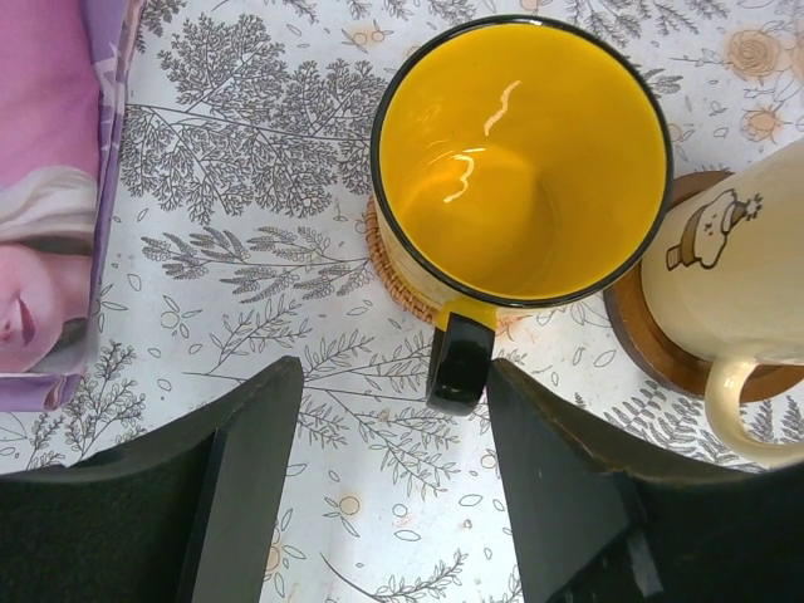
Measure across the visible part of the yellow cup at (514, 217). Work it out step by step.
True span ≈ 8.3 cm
Edge pixels: (392, 81), (585, 296)
Span in pixels = √((585 − 392)² + (296 − 81)²) = 289 px
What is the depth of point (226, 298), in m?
0.222
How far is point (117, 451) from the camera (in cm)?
8.0
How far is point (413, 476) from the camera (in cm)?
21.7
